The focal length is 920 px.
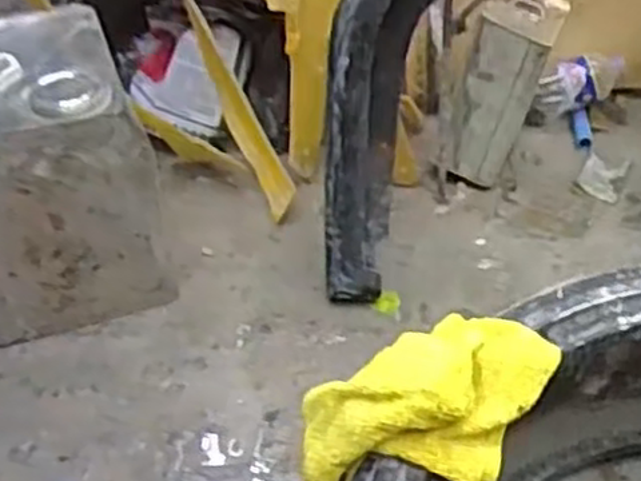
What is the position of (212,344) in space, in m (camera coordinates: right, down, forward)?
(-0.134, 0.134, 1.213)

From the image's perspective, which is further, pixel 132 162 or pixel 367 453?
pixel 132 162

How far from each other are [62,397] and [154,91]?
1.867ft

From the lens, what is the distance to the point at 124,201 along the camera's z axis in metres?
1.19

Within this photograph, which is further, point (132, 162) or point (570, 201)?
point (570, 201)

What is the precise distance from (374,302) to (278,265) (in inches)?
6.52

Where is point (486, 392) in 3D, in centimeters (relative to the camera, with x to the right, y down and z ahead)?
(13.9, 12.7, 75.8)

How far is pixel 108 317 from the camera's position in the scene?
1.28 m

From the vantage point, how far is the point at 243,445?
3.499 feet

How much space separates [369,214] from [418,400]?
521 mm

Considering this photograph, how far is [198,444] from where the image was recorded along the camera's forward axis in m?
1.08

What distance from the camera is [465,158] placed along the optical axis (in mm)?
1386

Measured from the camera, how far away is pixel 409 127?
146.1 centimetres

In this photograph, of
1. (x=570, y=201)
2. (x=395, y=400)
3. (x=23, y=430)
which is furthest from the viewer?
(x=570, y=201)

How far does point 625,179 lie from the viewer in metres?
1.40

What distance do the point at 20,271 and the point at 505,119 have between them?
657mm

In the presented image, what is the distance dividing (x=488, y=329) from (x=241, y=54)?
793 millimetres

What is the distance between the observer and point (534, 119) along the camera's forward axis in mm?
1516

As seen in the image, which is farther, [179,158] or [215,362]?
[179,158]

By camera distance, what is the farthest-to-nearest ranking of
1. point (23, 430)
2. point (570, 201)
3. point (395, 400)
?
1. point (570, 201)
2. point (23, 430)
3. point (395, 400)

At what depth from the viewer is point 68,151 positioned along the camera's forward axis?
3.610ft

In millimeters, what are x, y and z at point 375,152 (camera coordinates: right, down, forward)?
(72, -107, 1179)

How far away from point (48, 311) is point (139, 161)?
25.2 cm
